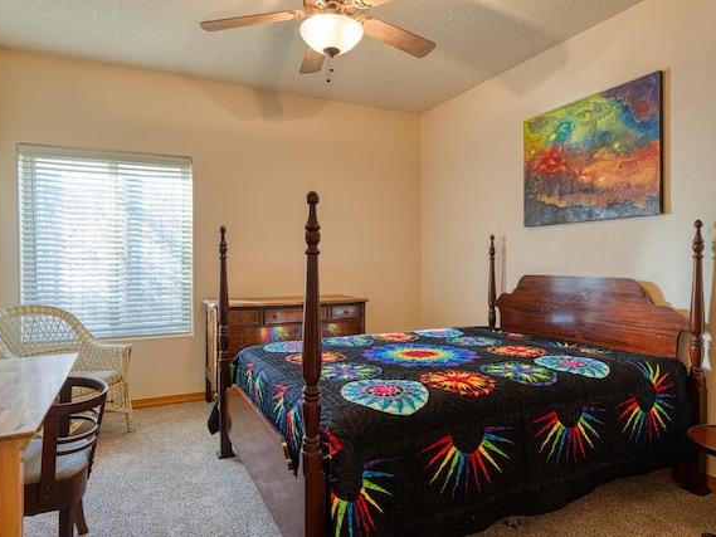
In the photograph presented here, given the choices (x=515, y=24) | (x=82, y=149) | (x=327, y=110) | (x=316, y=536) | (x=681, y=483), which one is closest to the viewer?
(x=316, y=536)

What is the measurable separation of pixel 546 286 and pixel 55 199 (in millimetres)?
3768

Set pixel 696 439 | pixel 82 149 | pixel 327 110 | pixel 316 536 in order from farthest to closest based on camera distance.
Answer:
1. pixel 327 110
2. pixel 82 149
3. pixel 696 439
4. pixel 316 536

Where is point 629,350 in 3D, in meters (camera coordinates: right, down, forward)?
(1.62, 0.49, 2.68)

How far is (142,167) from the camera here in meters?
3.81

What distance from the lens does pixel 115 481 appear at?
99.3 inches

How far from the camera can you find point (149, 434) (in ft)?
10.4

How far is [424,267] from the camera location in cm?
486

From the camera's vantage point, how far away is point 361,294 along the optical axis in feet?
15.2

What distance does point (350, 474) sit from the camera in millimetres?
1496

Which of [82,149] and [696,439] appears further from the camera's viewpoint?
[82,149]

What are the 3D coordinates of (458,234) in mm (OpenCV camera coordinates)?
(961, -323, 4308)

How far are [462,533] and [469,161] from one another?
321 centimetres

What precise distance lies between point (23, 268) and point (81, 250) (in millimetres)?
398

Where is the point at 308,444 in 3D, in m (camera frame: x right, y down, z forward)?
(-0.16, 0.59, 1.52)

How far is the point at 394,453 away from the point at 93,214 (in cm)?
324

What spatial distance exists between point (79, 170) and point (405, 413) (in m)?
3.35

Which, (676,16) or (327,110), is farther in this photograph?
(327,110)

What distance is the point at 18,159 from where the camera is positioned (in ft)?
11.2

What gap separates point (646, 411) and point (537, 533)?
0.79m

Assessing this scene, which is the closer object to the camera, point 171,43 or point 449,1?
point 449,1

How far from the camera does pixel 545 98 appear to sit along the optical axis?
3.37 metres

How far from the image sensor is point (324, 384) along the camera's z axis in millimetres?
1908
